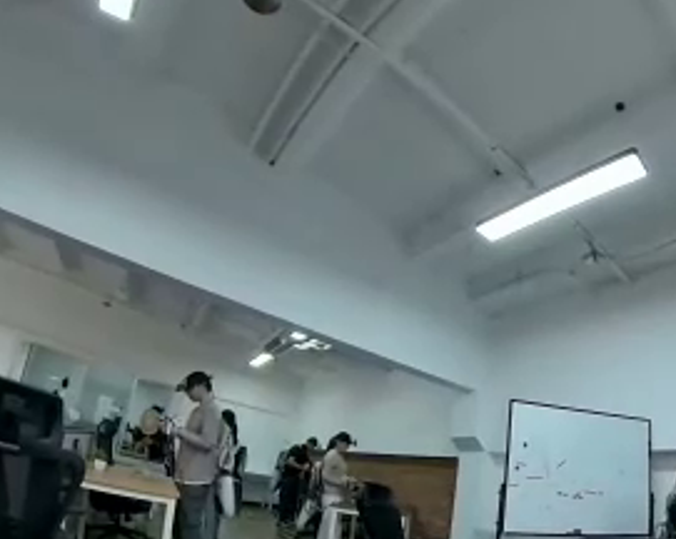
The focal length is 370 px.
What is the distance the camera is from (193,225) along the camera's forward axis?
2875mm

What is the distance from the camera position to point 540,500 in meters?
1.77

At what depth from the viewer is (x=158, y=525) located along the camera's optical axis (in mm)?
3548

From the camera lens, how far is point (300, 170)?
135.39 inches

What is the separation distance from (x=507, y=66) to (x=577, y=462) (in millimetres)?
2593

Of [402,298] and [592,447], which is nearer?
[592,447]

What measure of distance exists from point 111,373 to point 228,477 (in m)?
3.51

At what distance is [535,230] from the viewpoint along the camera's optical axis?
3068 mm

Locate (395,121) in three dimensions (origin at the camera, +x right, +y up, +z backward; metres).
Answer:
(0.369, 1.079, -2.758)

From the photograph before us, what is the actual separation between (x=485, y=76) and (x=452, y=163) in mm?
768

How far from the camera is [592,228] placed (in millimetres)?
2700

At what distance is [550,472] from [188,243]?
9.607ft

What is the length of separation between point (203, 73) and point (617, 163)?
2.87 meters

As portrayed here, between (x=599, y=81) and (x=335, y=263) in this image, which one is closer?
(x=599, y=81)

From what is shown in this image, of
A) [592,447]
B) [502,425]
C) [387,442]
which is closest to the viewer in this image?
[592,447]

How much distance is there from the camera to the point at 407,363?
329.3cm

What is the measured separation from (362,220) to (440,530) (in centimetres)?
334.6

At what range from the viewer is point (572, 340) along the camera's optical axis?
9.552ft

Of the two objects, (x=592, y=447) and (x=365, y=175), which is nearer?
(x=592, y=447)

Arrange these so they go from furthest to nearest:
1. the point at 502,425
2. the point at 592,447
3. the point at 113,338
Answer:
the point at 113,338
the point at 502,425
the point at 592,447

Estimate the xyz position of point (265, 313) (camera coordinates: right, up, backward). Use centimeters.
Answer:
(-54.1, -31.2, -290.4)

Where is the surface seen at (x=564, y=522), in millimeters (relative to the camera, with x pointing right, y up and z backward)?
(1346, -1548, -1669)

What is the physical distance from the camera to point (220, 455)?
9.746 feet
